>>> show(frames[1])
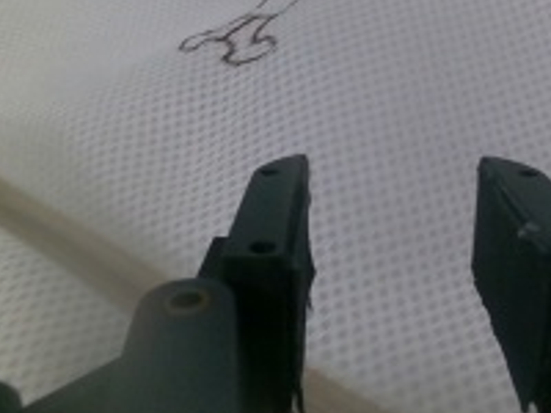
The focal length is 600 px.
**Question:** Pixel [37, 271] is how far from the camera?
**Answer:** 0.188 m.

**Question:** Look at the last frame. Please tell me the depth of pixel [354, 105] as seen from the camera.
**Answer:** 0.199 m.

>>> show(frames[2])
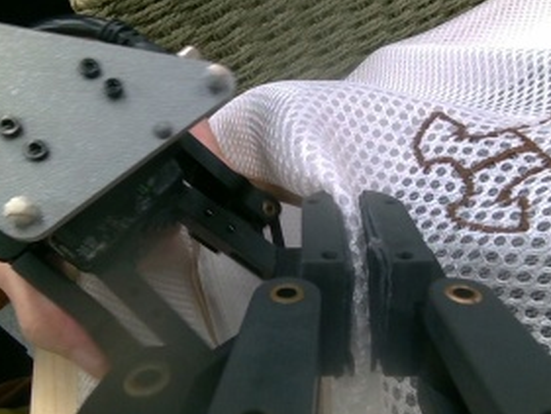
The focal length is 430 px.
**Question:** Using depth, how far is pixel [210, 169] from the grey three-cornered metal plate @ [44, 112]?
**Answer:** 0.073 m.

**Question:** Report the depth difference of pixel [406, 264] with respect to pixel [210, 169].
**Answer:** -0.085 m.

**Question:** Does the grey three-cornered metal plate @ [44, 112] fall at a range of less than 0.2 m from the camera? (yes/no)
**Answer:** Yes.

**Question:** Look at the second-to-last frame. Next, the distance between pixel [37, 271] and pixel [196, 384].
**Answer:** 0.143 m.

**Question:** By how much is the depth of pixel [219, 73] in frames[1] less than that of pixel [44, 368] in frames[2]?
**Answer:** 0.043 m.

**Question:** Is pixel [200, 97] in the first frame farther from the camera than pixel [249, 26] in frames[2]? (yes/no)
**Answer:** No.

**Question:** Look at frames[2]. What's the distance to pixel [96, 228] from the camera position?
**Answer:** 0.139 m.

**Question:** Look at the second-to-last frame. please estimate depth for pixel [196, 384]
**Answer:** 0.059 m.

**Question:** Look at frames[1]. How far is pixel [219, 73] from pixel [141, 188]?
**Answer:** 0.054 m.

